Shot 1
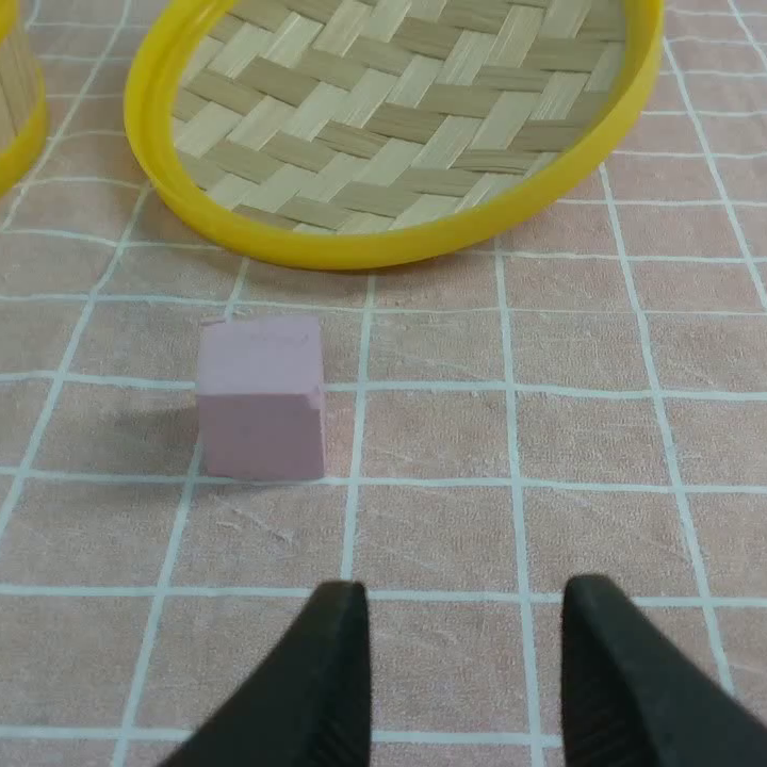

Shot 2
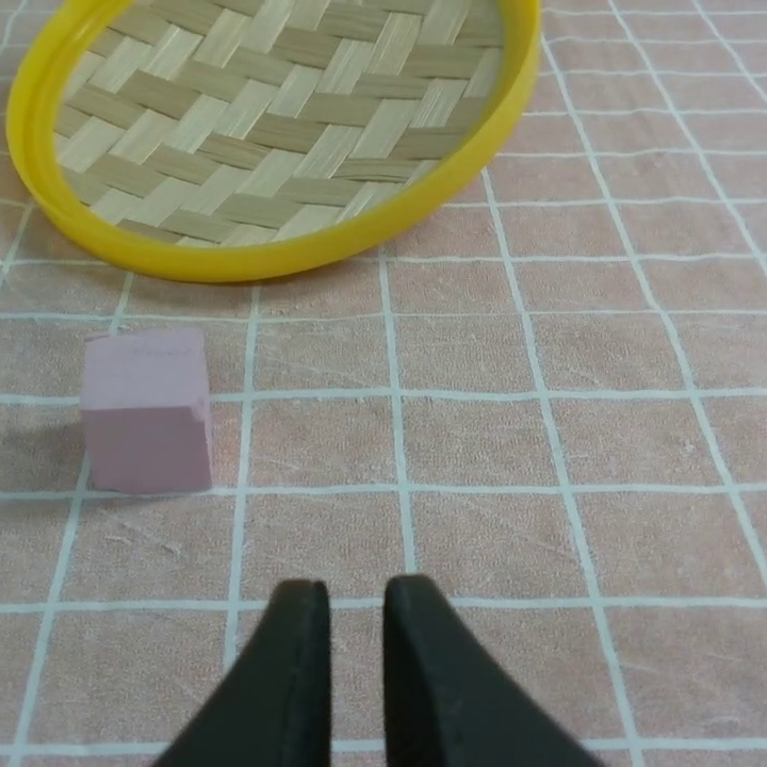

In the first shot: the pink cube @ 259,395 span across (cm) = 3
